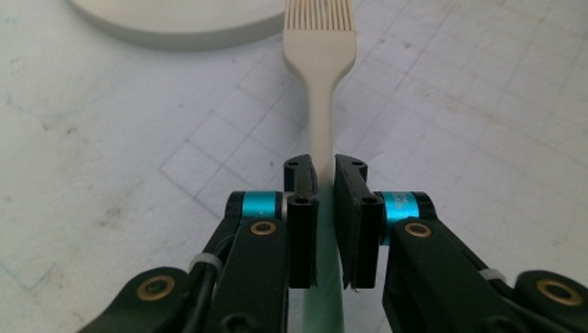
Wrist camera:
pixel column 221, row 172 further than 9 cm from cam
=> yes
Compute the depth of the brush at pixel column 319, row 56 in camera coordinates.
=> roughly 11.0 cm
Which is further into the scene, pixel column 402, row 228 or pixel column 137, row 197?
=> pixel column 137, row 197
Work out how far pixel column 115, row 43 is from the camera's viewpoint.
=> roughly 17.4 cm
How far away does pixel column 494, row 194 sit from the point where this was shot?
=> roughly 13.5 cm
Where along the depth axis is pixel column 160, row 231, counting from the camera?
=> roughly 13.2 cm
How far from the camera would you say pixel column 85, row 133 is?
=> roughly 15.1 cm
